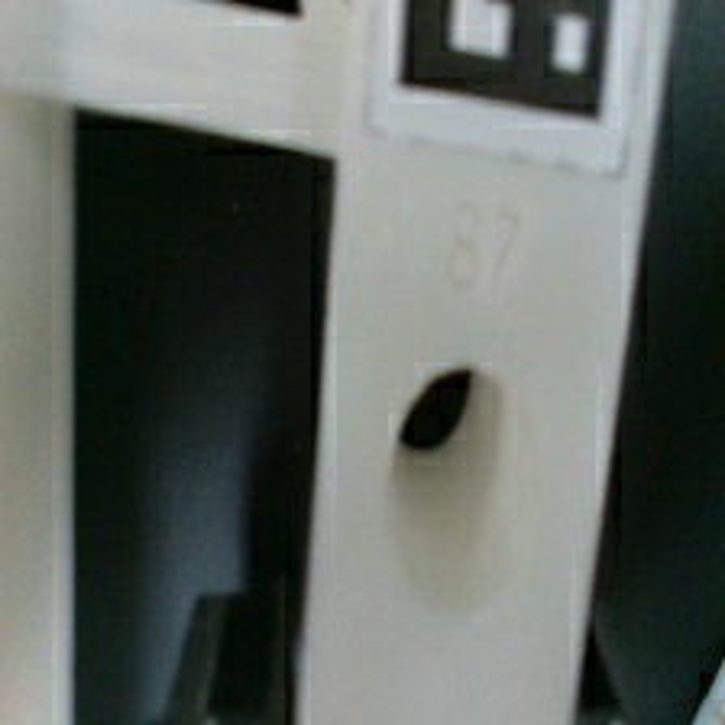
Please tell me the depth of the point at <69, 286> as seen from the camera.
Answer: approx. 77 mm
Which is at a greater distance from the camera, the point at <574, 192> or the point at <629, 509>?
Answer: the point at <629, 509>
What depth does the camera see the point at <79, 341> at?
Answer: approx. 79 mm
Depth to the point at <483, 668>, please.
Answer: approx. 57 mm
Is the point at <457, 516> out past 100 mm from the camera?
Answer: no
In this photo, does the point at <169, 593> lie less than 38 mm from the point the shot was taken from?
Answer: no
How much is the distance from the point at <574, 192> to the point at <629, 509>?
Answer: approx. 49 mm
